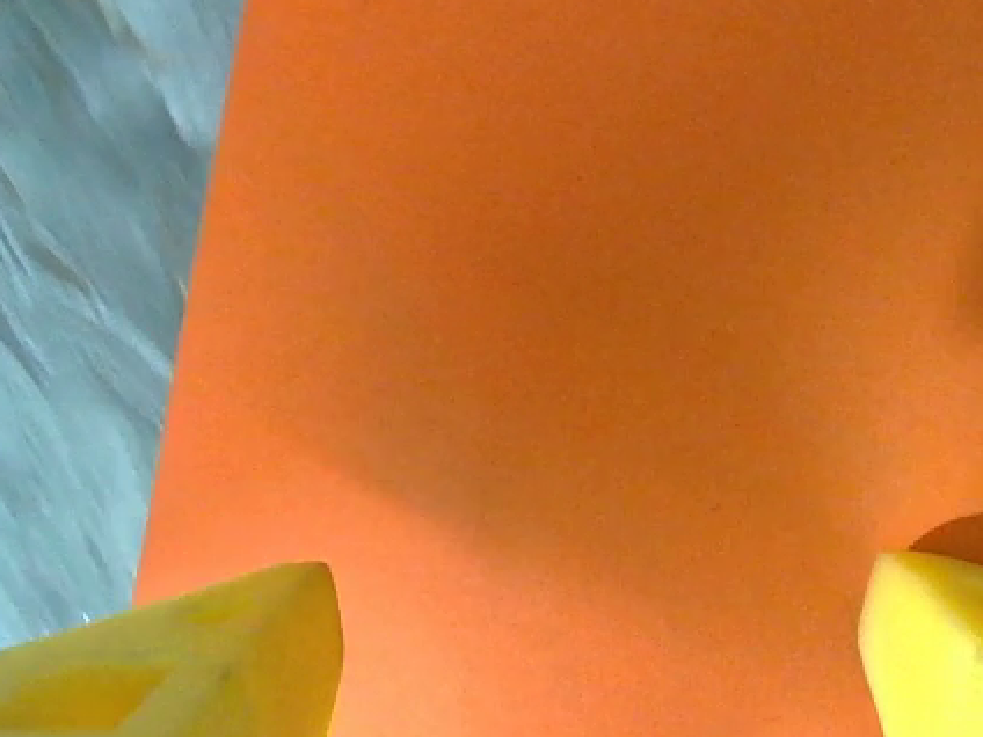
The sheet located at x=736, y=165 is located 46 mm from the end effector's fingertips.
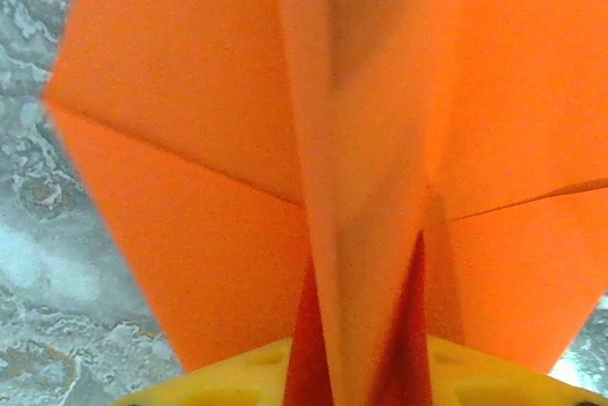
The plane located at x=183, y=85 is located 63 mm from the end effector's fingertips.
